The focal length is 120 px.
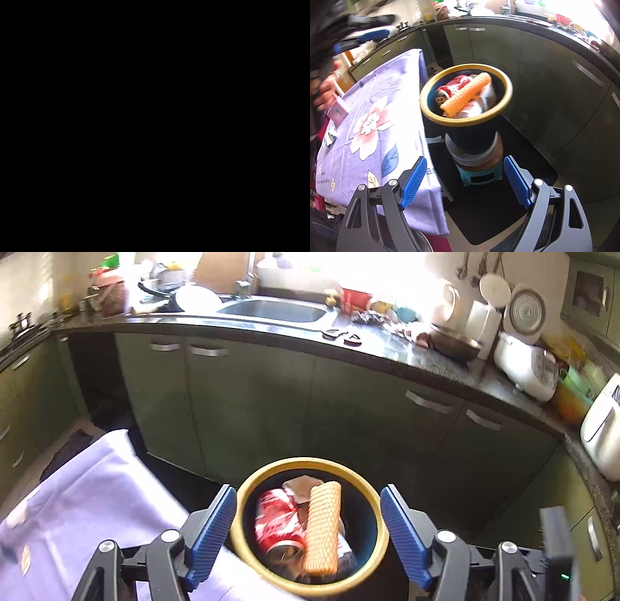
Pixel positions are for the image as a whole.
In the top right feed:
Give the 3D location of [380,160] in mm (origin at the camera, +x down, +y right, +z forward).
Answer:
(53, -135, 155)

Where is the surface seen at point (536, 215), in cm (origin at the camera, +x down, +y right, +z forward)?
(4.7, 3.9, 4.2)

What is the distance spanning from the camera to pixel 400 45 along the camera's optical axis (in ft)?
4.245

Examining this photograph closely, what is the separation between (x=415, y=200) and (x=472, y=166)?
1.282ft

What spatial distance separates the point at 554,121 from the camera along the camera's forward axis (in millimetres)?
470

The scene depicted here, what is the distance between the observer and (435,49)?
1.320 m

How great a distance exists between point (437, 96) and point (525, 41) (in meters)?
0.426

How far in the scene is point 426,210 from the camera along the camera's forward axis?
152mm

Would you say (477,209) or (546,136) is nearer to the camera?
(546,136)

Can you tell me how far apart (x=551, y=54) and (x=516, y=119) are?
0.549m

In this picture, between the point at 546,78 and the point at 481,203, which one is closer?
the point at 546,78

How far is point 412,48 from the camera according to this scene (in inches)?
56.66

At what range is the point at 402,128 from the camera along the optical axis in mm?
203

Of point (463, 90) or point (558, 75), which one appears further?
point (558, 75)

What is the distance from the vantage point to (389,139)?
17.7 cm

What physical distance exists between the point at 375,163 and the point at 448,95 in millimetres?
228

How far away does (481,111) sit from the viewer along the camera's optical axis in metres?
0.299
